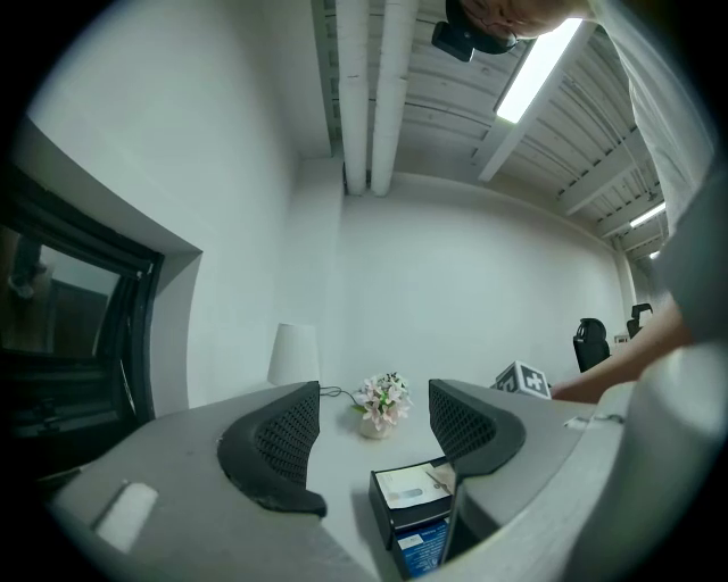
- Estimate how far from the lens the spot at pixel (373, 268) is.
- 1321 mm
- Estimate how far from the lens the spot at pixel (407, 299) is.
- 1283 mm
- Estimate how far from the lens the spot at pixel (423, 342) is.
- 1229 mm
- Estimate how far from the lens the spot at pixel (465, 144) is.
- 1266 mm
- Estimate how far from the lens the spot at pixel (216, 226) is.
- 532 mm
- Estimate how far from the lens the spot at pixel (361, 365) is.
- 1186 mm
